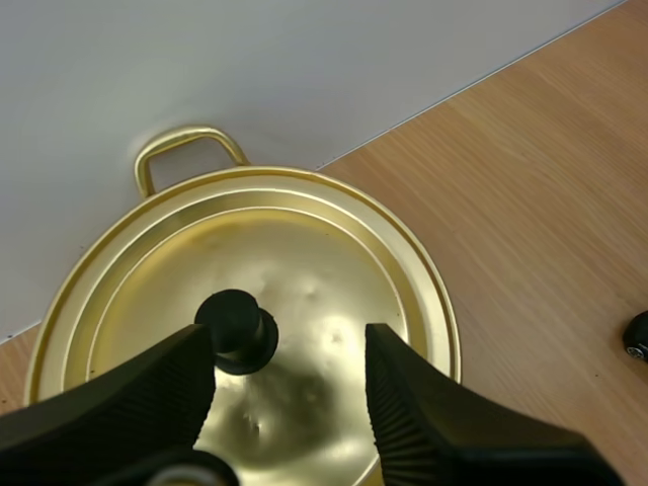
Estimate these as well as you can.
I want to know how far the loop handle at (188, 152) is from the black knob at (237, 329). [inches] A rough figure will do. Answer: 4 in
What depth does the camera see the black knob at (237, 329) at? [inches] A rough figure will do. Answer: 5 in
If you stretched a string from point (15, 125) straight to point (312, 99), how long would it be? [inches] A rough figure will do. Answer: 6 in
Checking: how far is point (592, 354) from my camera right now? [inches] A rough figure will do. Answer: 9 in
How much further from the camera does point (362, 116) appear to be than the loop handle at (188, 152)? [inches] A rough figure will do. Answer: 3 in
